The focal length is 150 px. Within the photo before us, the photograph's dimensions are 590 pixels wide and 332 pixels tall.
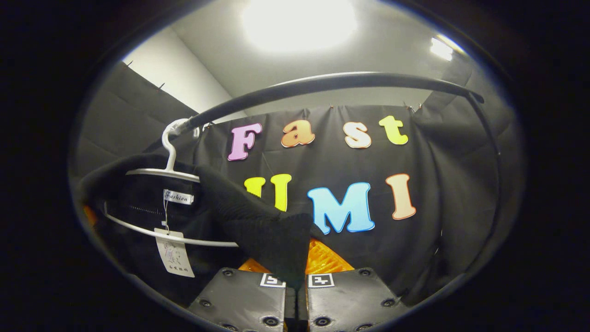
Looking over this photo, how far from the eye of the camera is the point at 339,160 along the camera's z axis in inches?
31.75

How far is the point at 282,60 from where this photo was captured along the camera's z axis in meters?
1.415

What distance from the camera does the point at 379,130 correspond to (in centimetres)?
84.0

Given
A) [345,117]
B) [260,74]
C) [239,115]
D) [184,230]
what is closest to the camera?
[184,230]

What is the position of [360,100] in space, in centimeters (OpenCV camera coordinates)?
(103.7, -128.0, 200.2)

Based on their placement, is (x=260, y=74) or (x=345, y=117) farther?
(x=260, y=74)

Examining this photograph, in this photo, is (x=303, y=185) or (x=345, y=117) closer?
(x=303, y=185)

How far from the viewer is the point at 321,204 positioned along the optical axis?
716mm

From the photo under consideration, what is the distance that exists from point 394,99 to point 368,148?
2.013 m

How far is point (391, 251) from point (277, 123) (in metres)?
1.189

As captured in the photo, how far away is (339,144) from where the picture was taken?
855mm

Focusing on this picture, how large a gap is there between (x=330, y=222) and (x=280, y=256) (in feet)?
2.151

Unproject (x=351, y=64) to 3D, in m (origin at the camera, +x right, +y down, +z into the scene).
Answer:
(0.743, -1.595, 1.391)

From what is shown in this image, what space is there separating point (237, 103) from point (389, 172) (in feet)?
2.710

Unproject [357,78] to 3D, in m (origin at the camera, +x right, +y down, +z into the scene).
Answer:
(0.056, -0.094, 0.102)

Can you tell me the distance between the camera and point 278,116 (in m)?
1.081

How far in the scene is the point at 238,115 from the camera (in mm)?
2243

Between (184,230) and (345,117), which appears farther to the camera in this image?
(345,117)

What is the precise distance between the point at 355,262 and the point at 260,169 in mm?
793

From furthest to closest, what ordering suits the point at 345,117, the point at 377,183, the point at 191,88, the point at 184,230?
1. the point at 191,88
2. the point at 345,117
3. the point at 377,183
4. the point at 184,230

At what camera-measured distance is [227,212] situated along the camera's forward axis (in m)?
0.128

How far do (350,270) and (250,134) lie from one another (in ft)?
3.547

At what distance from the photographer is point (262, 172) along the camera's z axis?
865mm
